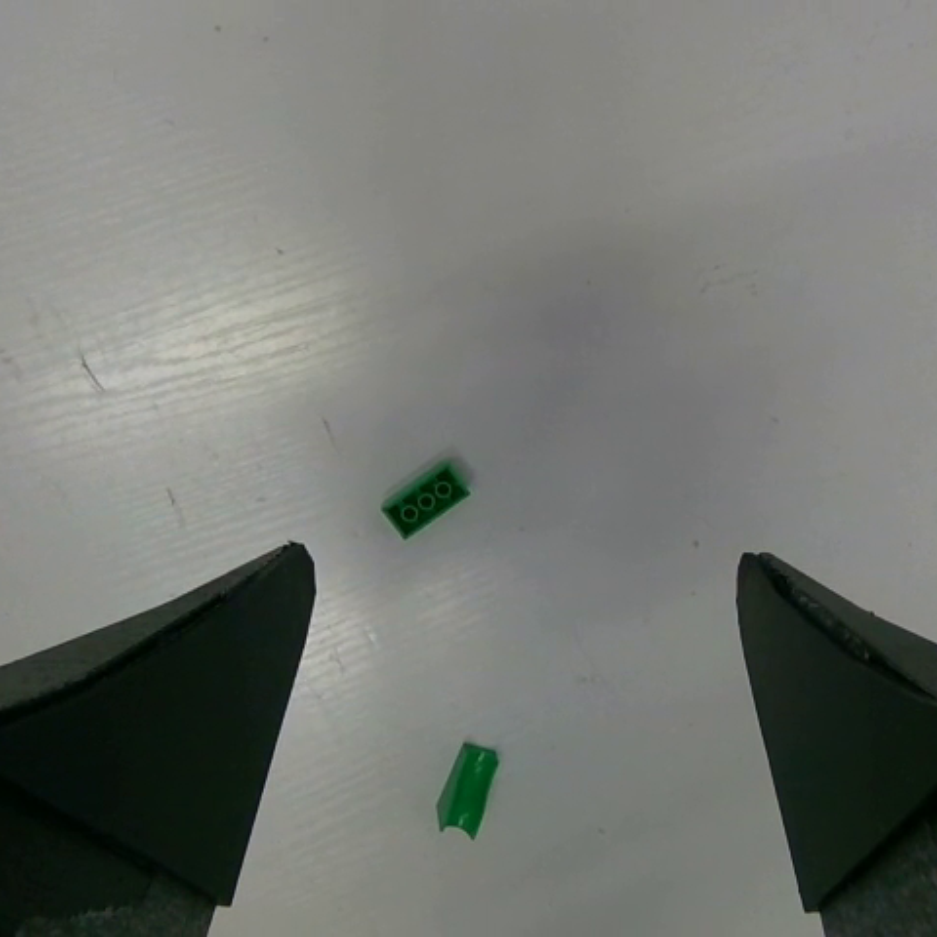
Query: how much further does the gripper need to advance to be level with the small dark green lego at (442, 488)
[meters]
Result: 0.105 m.
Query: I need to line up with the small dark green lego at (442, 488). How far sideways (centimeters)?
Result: Estimate: 3.9 cm left.
